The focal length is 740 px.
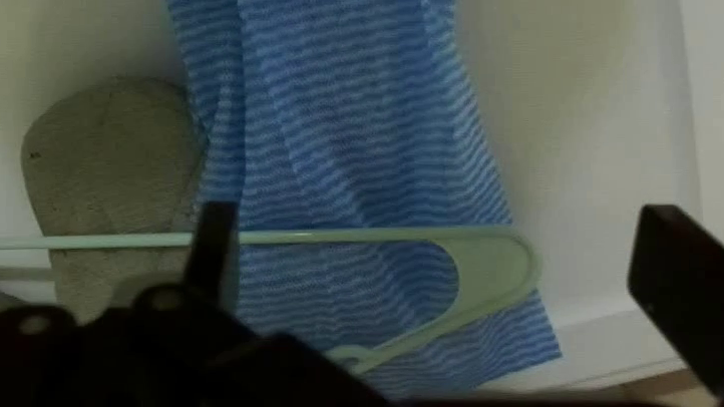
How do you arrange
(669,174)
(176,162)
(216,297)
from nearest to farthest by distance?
(216,297) → (176,162) → (669,174)

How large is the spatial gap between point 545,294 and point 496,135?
9.9cm

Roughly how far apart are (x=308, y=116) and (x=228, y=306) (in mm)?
217

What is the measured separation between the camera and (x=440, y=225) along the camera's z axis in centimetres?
37.9

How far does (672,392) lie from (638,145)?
16.2 centimetres

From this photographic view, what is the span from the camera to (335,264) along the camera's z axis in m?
0.365

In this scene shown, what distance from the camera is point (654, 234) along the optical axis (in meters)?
0.159

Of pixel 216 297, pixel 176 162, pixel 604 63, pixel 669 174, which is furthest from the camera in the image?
pixel 669 174

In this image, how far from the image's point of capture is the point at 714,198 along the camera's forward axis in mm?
414

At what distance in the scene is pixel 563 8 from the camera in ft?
1.217

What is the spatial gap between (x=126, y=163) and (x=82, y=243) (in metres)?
0.048

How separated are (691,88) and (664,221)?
10.49 inches

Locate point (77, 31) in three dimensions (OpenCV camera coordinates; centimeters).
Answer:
(-14.5, -8.8, 35.9)

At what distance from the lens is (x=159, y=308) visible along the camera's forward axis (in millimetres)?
112

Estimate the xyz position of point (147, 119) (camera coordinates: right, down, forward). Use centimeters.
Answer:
(-10.4, -4.0, 34.6)

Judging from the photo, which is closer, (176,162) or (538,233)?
(176,162)

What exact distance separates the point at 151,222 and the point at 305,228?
0.078 m

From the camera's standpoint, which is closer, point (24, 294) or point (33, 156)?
point (33, 156)

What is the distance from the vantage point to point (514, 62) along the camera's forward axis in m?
0.380

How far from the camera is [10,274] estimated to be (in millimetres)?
404

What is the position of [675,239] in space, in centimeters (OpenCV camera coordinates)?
(6.0, 0.7, 14.9)

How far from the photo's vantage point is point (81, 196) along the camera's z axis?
35.6 cm

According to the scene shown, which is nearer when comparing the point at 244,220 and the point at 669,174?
the point at 244,220
